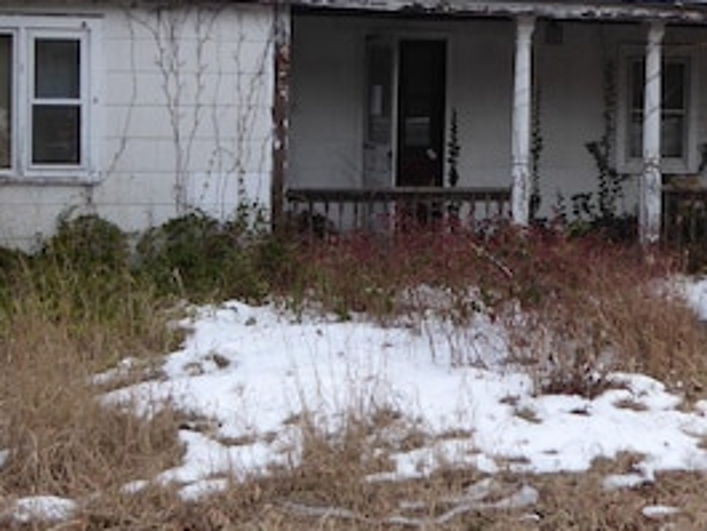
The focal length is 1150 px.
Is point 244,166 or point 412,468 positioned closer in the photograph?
point 412,468

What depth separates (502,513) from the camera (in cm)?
532

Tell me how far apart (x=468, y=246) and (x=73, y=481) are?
4232 mm

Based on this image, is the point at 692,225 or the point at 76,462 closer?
the point at 76,462

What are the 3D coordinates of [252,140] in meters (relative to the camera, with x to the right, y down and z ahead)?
(-1.00, -1.25, 11.45)

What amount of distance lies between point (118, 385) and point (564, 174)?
8.15 m

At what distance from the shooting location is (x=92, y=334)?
26.4 feet

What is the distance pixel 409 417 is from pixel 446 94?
794 centimetres

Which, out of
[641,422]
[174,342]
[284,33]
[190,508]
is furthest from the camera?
[284,33]

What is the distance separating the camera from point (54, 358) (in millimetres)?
7114

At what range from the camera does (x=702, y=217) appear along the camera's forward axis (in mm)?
12888

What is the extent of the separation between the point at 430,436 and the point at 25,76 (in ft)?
21.3

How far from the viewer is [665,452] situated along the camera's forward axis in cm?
608

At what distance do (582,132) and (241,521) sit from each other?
9883 mm

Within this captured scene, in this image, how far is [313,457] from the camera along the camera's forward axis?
19.2 ft

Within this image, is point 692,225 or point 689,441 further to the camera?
point 692,225

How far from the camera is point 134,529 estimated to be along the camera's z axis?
16.8 feet

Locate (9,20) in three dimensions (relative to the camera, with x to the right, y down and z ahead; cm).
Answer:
(-323, -232, 1091)

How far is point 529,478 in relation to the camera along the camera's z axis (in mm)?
5784

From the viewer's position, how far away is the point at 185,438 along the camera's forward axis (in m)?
6.26

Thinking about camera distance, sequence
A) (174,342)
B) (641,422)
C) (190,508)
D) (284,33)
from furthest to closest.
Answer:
1. (284,33)
2. (174,342)
3. (641,422)
4. (190,508)

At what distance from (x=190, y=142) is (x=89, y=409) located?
5.40 meters

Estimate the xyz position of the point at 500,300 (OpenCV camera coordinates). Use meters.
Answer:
(1.05, 0.24, 8.29)
